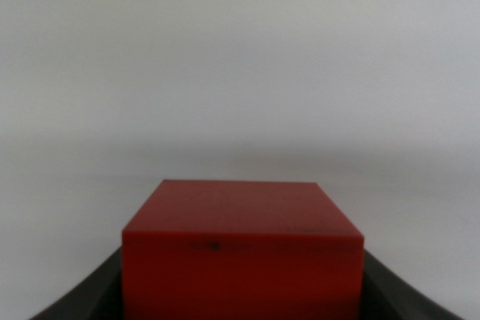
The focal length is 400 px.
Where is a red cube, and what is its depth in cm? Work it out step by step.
Location: (242, 258)
Edges: (122, 250), (363, 250)
Span in pixels = 363 - 122 = 241 px
Real span: about 5.4 cm
Depth = focal length * real span / span in pixels = 400 * 5.4 / 241 = 9.0 cm
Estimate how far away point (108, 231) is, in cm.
18.0
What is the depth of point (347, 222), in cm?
10.3
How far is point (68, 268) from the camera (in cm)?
18.4
